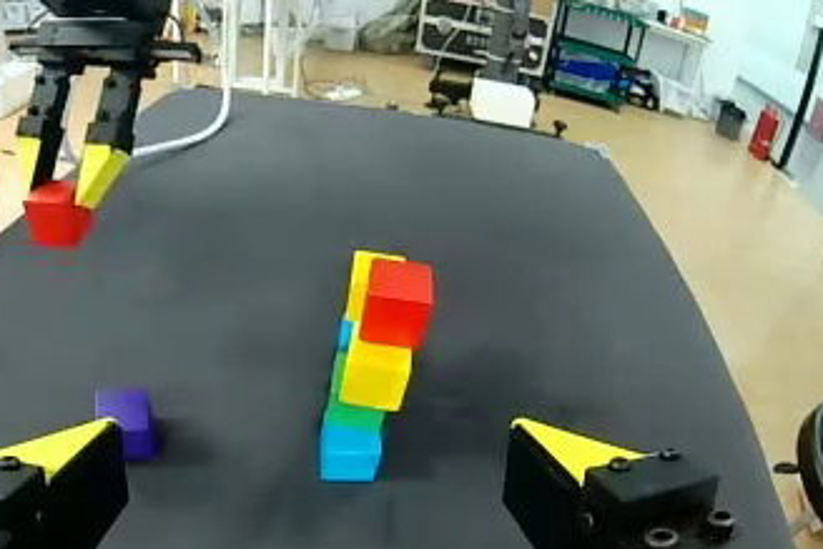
How far is the purple cube seen at (x=114, y=404) from the yellow cube seen at (x=377, y=374), in centimeters?
~15.0 cm
To pick up the red cube seen at (x=400, y=299), how wide is it across, in centimeters?
~3.0 cm
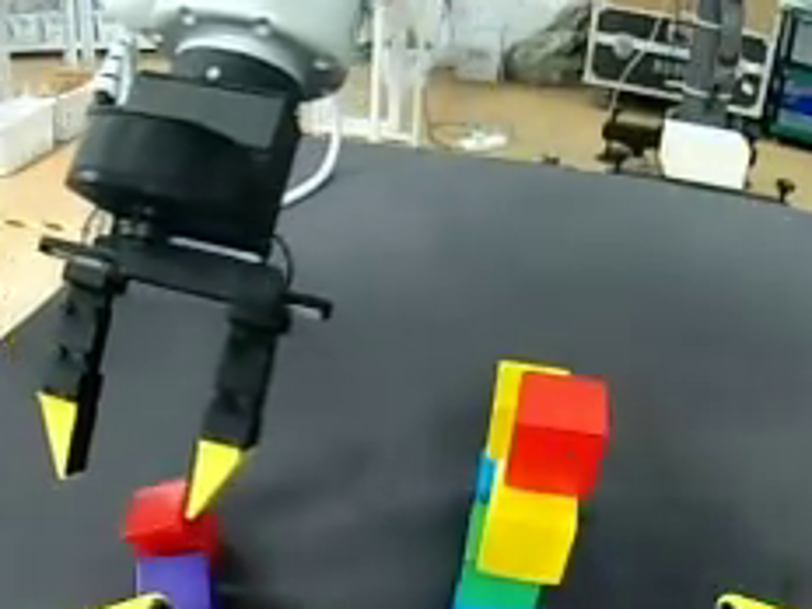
How far is the red cube seen at (x=561, y=428) from the yellow cube seen at (x=530, y=533), in centimeters?
~3.9 cm
To pick up the yellow cube seen at (x=530, y=533), how wide is it across, in centimeters?
~3.0 cm
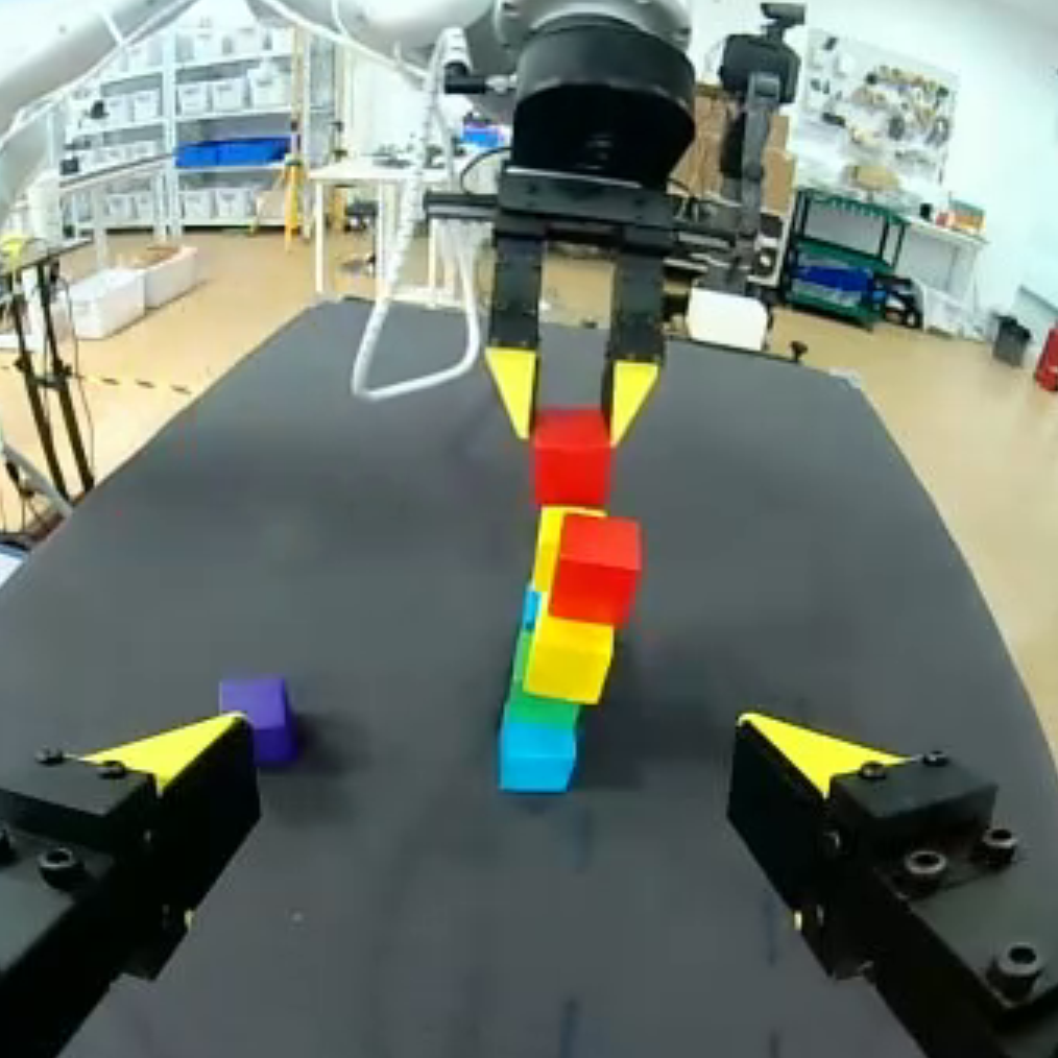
How far is the red cube seen at (x=599, y=564) from the purple cube seen at (x=242, y=696), in centimeters?
~17.1 cm
